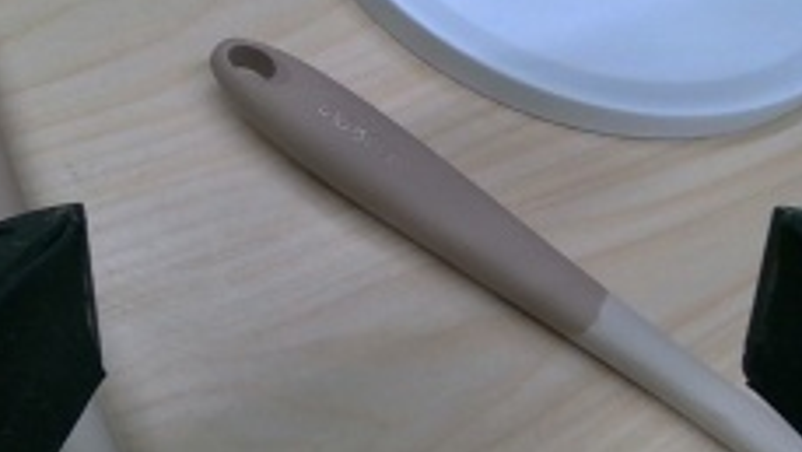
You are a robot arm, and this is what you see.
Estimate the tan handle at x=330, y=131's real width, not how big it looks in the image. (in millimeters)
21 millimeters
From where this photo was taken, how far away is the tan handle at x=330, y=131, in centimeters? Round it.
19 centimeters
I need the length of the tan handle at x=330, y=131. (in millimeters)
117 millimeters
